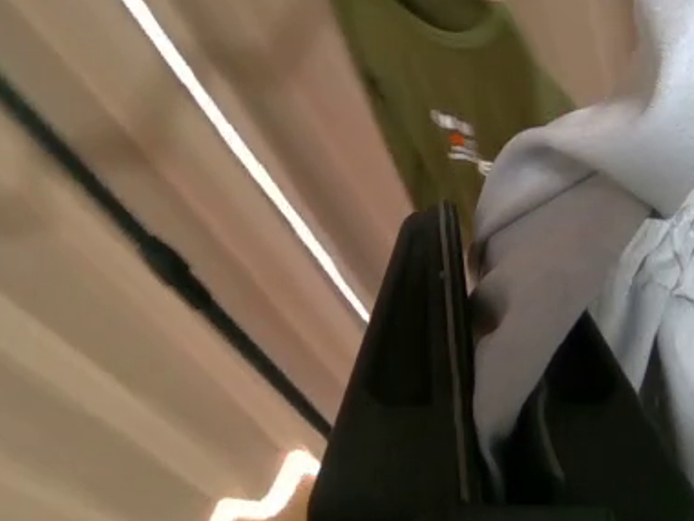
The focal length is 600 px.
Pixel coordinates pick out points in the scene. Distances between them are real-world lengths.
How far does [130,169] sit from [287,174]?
0.20m

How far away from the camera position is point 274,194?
0.84m

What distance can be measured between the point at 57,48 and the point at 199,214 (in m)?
0.26

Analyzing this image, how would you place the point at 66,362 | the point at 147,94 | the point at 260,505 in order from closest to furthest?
the point at 147,94
the point at 66,362
the point at 260,505

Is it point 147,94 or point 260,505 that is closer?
point 147,94

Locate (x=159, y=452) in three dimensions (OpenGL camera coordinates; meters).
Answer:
(-0.318, -0.332, -1.079)

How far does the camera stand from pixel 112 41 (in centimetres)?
68.3

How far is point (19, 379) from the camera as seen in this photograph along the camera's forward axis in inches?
35.91

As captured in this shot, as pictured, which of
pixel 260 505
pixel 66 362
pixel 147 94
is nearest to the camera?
pixel 147 94

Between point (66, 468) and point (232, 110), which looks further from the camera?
point (66, 468)

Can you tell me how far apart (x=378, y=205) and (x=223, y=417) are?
0.48m

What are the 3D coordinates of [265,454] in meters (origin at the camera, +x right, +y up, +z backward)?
(-0.150, -0.371, -1.172)

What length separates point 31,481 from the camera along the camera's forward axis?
1.04 metres

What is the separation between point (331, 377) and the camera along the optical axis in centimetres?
110.2

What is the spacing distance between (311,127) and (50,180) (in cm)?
32.3

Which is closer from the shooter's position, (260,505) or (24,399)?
(24,399)

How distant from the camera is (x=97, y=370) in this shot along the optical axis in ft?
3.10

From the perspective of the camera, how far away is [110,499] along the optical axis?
3.668 feet

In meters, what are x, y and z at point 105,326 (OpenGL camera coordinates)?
(-0.343, -0.094, -0.903)

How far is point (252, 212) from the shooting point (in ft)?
2.79

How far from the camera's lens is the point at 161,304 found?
90.5 cm

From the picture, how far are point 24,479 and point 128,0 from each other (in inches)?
30.91

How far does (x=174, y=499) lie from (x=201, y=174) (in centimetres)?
68.8
